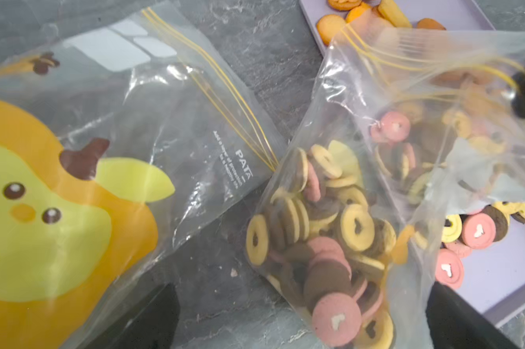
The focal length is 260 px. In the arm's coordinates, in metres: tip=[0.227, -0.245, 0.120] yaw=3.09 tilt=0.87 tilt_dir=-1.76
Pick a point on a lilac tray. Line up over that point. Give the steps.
Lilac tray: at (523, 274)
Spot straight below the gripper: (276, 284)
Error right in the image: about 0.212 m
Error up in the image: about 0.004 m
Image right, in the arm's axes = (cos(yaw), sin(yaw)) = (cos(3.09), sin(3.09)) = (-0.999, 0.052)
Image up, in the arm's axes = (-sin(yaw), cos(yaw)) = (-0.052, -0.999)
Move = error right * image right + error up * image up = 0.212 * (-0.999, 0.052) + 0.004 * (-0.052, -0.999) = (-0.212, 0.007) m
Target = tip + move = (0.227, -0.245) + (-0.212, 0.007) = (0.015, -0.238) m
Distance to move = sqrt((-0.212)^2 + 0.007^2) = 0.212 m
Lined up to begin with (within 0.02 m)? 0.212 >= 0.02, so no
